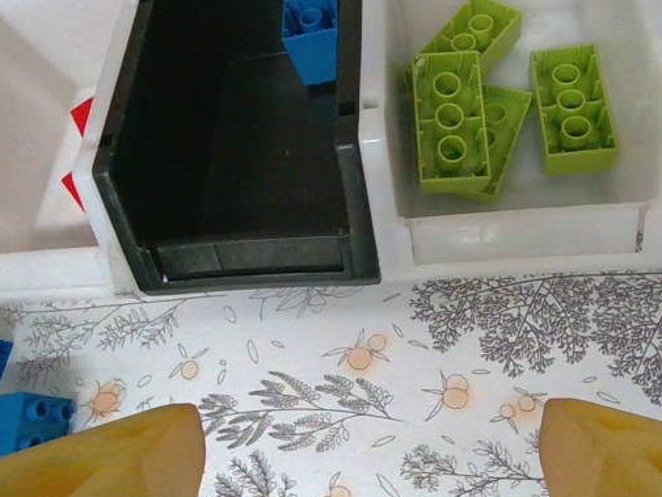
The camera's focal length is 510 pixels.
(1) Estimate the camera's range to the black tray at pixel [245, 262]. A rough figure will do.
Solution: 24 cm.
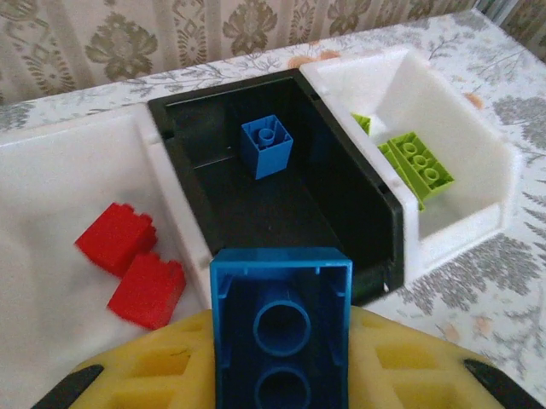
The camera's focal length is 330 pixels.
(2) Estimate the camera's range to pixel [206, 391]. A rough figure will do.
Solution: 6 cm.
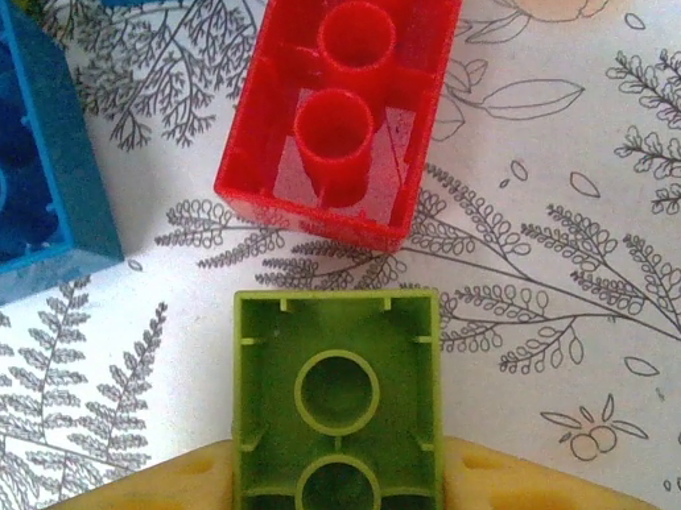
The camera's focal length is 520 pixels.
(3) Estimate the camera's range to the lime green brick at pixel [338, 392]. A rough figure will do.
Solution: 9 cm.
